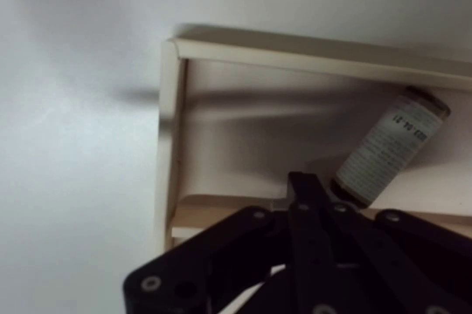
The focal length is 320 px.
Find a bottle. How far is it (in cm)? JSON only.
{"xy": [418, 112], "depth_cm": 15.4}
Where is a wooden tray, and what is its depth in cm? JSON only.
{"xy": [274, 99], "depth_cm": 16.0}
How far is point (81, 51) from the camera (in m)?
0.15
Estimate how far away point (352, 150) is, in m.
0.17
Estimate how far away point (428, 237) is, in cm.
10.8
